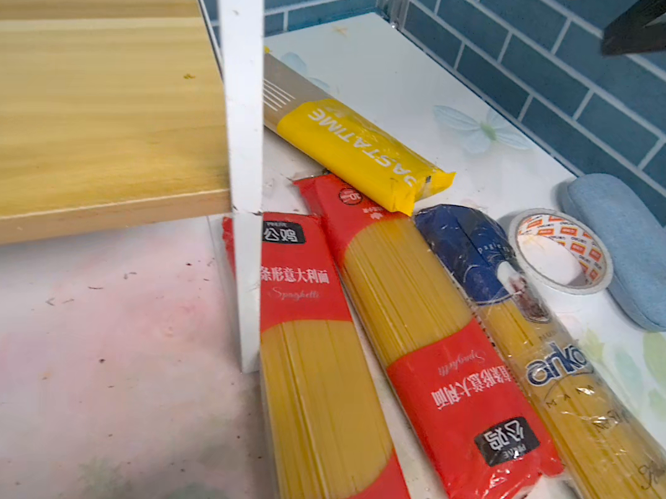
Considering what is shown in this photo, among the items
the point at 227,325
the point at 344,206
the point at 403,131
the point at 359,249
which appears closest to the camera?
the point at 227,325

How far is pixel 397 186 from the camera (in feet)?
1.132

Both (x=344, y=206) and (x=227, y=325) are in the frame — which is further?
(x=344, y=206)

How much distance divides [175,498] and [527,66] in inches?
22.34

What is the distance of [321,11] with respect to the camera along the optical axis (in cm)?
62.2

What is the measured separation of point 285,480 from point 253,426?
5.4 cm

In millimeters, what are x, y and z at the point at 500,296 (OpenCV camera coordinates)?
(125, 35, 310)

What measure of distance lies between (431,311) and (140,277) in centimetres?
22.1

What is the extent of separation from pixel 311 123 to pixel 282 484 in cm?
28.4

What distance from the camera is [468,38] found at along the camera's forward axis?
0.595m

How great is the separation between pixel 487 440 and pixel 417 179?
19.9cm

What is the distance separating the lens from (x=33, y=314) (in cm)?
29.1

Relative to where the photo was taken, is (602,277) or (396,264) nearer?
(396,264)

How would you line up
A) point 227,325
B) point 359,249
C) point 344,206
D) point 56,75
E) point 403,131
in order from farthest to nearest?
point 403,131 → point 344,206 → point 359,249 → point 227,325 → point 56,75

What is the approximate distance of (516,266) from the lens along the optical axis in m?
0.331

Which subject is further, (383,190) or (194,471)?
(383,190)

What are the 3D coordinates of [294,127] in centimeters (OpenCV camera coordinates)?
(-3.4, -9.8, 38.7)

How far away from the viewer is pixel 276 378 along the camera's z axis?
249mm

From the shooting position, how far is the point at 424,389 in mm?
264

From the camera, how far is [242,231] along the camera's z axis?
0.570 feet

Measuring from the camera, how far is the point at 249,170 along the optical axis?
0.497 ft

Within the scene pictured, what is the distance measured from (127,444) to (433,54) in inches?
23.94

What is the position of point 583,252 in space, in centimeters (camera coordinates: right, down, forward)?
(22.8, 0.5, 38.3)
